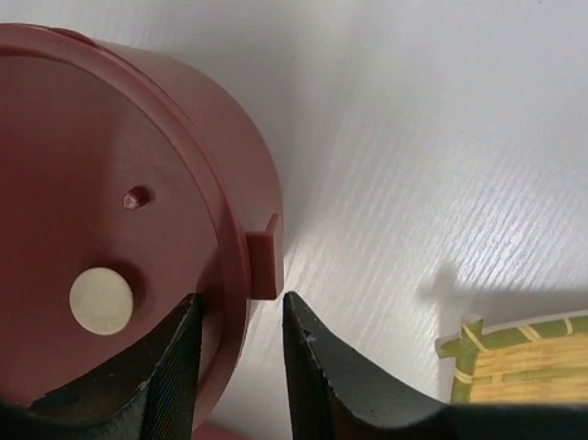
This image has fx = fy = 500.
Q: Could you check if the spot at column 352, row 159 is closer to the camera than 10 cm?
A: no
Q: Depth reading at the spot at column 417, row 385?
A: 24.5 cm
Q: Report the depth value at the spot at column 395, row 46.
A: 20.9 cm
Q: Depth check: is the spot at column 165, row 373 in front of the spot at column 319, row 203 from the camera's point of view?
A: yes
Q: What is the depth value of the spot at column 490, row 337?
A: 20.8 cm
